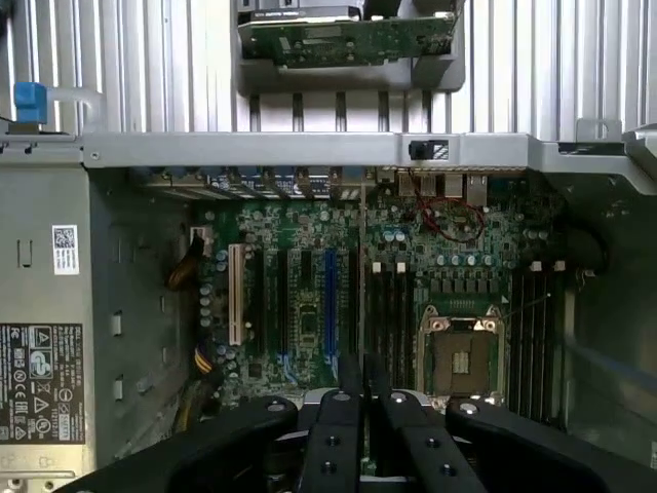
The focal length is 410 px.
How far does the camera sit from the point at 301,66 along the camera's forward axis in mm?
347

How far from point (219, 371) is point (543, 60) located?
1.283 ft

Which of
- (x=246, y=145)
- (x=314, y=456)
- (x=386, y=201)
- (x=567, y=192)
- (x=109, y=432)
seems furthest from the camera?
(x=386, y=201)

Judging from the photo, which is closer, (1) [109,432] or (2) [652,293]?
(1) [109,432]

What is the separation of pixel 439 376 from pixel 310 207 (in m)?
0.19

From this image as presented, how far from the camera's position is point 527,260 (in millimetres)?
350

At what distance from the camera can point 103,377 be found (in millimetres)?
219

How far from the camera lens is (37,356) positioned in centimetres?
20.7

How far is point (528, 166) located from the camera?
0.659ft

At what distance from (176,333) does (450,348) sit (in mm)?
231

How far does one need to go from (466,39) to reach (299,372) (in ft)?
1.10

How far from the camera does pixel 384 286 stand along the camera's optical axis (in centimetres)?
34.8

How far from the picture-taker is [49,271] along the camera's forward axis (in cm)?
20.6

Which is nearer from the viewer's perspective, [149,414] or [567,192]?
[149,414]

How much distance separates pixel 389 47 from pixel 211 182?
7.24 inches

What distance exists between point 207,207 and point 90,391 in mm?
180

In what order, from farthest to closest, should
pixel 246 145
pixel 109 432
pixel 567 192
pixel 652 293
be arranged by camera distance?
pixel 567 192
pixel 652 293
pixel 109 432
pixel 246 145

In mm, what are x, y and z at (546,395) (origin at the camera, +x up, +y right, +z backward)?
(-129, 195, -357)

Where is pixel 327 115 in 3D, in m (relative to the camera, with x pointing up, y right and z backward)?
(0.124, 0.000, -0.368)

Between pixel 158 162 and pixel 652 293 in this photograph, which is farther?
pixel 652 293

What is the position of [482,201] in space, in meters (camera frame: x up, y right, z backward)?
(0.039, 0.124, -0.322)

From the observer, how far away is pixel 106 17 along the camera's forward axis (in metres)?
0.36

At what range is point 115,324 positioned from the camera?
0.757ft
